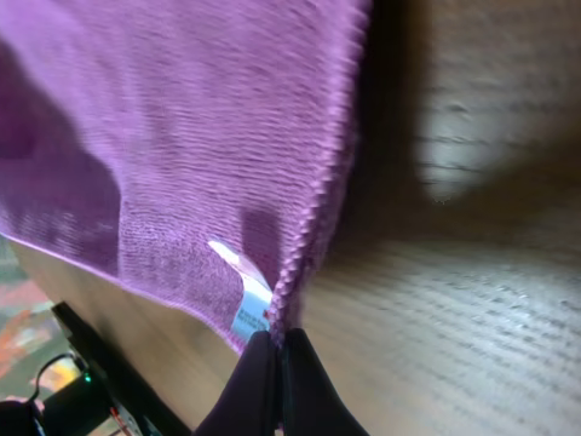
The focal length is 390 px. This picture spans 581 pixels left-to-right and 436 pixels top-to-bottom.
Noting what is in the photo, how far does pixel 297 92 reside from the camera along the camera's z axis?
96 mm

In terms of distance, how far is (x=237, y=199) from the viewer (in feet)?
0.420

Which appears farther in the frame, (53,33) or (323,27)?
(53,33)

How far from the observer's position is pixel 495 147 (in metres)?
0.073

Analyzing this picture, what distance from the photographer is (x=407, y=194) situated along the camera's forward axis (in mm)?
91

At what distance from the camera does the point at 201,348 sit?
0.237 meters

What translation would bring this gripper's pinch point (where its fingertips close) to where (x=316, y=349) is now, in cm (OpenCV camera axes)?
(1.4, 1.5, 5.3)

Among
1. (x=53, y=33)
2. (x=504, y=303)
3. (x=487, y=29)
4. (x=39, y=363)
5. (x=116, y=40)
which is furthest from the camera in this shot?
(x=39, y=363)

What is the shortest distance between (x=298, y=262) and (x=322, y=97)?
42 millimetres

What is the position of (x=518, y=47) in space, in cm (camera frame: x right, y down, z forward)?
(3.7, -2.7, 6.4)

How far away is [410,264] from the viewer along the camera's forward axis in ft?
0.325

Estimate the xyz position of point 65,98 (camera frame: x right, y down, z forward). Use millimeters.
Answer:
(-115, -61, 194)

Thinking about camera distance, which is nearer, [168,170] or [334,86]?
[334,86]

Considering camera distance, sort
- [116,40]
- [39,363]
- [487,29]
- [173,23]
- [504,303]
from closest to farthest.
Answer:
1. [487,29]
2. [504,303]
3. [173,23]
4. [116,40]
5. [39,363]

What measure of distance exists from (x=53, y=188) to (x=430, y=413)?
205 millimetres

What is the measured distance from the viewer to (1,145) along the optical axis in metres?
0.220

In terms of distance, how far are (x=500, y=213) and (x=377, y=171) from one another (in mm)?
28

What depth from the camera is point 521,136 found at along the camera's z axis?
0.229 feet

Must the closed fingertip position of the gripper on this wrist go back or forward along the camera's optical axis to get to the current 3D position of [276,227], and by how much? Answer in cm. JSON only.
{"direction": "forward", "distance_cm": 2.5}

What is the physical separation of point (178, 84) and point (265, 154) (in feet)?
0.136

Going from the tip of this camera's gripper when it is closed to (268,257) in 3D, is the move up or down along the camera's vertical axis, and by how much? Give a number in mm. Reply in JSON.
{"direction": "up", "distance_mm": 22}

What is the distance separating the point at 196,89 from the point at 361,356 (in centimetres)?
10.1

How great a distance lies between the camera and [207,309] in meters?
0.159

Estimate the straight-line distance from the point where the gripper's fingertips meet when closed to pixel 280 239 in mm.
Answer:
38

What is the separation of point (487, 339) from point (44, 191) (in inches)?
8.53

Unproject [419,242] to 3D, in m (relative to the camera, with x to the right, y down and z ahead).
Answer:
(0.031, 0.006, 0.095)

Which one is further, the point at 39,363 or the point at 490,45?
the point at 39,363
